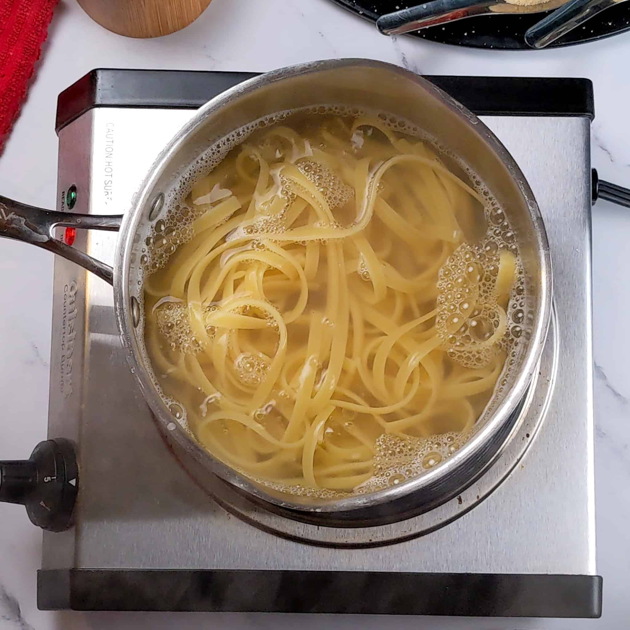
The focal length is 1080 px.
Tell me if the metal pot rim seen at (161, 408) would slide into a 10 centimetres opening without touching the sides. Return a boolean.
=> false
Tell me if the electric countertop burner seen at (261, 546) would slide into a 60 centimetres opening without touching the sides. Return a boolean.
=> true
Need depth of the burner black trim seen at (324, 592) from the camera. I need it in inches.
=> It's 20.9 inches away.
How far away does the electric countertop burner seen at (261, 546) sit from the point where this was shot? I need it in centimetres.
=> Somewhere near 53.2 centimetres.
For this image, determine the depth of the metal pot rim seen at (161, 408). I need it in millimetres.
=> Its depth is about 466 millimetres.
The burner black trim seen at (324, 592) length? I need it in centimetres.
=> Best guess, 27.8 centimetres.
